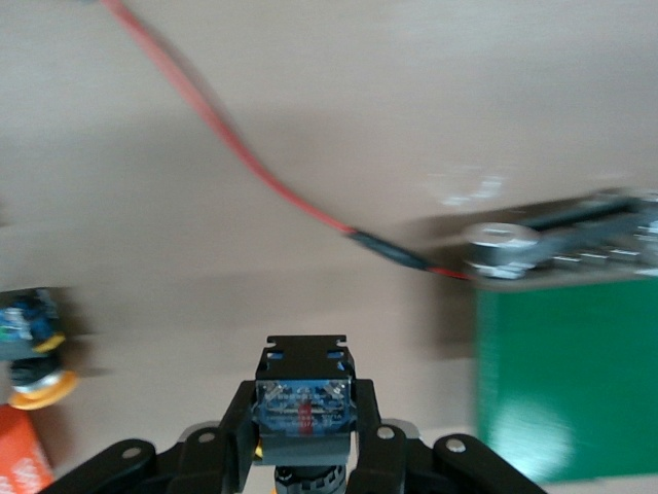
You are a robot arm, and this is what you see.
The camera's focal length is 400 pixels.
(1) Which is the closer of the two, the yellow-capped button at pixel (36,355) or point (25,53)?
Solution: point (25,53)
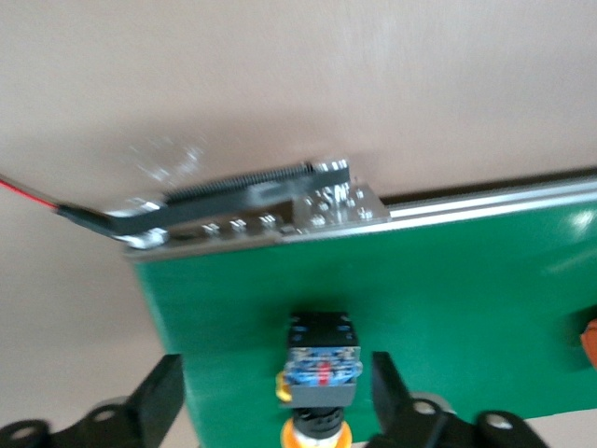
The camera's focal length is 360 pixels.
(2) Which is the closer of the two, the yellow button at pixel (282,387) or point (555,153)?
Solution: the yellow button at pixel (282,387)
